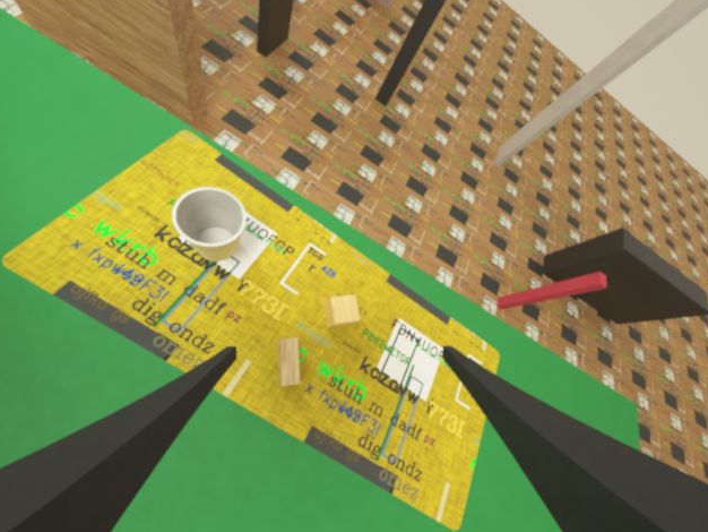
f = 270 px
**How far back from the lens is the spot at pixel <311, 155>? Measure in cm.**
144.1 centimetres

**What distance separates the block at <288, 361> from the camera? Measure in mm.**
319 millimetres

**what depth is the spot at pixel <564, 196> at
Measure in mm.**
2256 millimetres

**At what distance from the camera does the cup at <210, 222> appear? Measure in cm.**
34.4 centimetres

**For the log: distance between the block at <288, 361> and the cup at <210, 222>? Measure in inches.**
7.9 inches

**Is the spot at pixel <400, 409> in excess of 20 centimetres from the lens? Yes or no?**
yes

